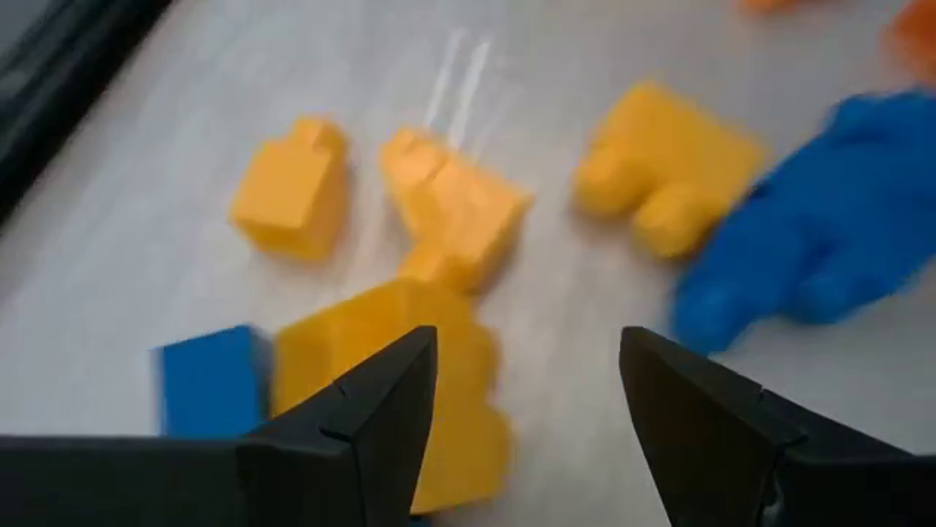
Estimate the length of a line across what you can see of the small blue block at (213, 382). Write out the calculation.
Actual size ≈ 3.6 cm
Edges: (157, 382), (269, 382)
Size in pixels = 269 - 157 = 112 px
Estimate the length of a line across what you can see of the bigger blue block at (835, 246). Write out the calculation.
Actual size ≈ 6.3 cm
Edges: (766, 177), (884, 295)
Size in pixels = sqrt((884 - 766)^2 + (295 - 177)^2) = 167 px
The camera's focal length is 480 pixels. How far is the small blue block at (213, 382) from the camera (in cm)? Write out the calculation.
Distance from the camera = focal length * actual size / size in pixels = 480 * 3.6 / 112 = 15.4 cm
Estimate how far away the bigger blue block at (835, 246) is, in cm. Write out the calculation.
Distance from the camera = focal length * actual size / size in pixels = 480 * 6.3 / 167 = 18.1 cm
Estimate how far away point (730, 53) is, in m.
0.266
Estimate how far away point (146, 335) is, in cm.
19.4
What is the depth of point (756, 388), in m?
0.074
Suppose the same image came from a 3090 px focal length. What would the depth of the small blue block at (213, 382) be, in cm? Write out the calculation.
Distance from the camera = focal length * actual size / size in pixels = 3090 * 3.6 / 112 = 99.3 cm
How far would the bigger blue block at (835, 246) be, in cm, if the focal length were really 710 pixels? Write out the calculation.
Distance from the camera = focal length * actual size / size in pixels = 710 * 6.3 / 167 = 26.8 cm
